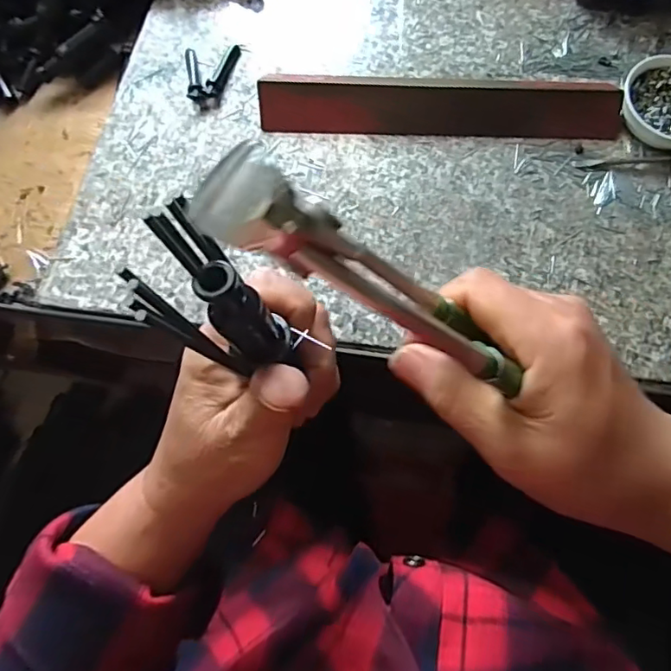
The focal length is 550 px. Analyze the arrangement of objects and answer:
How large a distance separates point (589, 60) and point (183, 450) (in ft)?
1.259

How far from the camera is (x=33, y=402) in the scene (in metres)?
1.219

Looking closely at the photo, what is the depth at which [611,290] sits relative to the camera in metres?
0.340

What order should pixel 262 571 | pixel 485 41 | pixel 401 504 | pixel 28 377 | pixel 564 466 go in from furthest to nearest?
pixel 28 377 → pixel 401 504 → pixel 262 571 → pixel 485 41 → pixel 564 466

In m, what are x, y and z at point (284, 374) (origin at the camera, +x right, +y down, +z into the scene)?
(-0.016, 0.012, 0.211)

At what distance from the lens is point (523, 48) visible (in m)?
0.383

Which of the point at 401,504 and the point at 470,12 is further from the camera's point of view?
the point at 401,504

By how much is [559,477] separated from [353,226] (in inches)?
8.78

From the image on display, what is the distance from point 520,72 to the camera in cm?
37.9

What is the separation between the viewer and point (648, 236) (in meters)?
0.344

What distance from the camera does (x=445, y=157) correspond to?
0.372 metres

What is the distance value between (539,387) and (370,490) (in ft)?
1.172

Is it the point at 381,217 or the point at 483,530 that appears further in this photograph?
the point at 483,530

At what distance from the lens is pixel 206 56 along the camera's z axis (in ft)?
1.348

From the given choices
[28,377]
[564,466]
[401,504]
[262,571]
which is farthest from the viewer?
[28,377]

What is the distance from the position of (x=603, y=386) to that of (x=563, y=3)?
36.7cm

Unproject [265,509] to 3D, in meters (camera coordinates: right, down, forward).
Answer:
(-0.047, 0.132, 0.491)

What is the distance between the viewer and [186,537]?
27.8 centimetres

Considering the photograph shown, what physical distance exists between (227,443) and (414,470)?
0.315 metres

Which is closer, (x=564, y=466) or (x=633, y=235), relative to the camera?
(x=564, y=466)

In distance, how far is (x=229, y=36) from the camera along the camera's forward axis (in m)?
0.415

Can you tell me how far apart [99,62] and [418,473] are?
43.8 cm

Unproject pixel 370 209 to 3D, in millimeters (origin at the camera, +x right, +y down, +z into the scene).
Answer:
(27, -88, 372)
